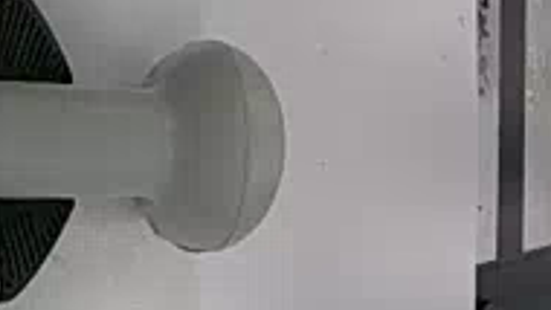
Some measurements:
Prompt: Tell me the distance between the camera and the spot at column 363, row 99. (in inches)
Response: 14.9 in

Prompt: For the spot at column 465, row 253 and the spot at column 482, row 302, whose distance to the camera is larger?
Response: The spot at column 482, row 302

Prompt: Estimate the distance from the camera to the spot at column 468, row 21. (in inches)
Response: 19.6 in

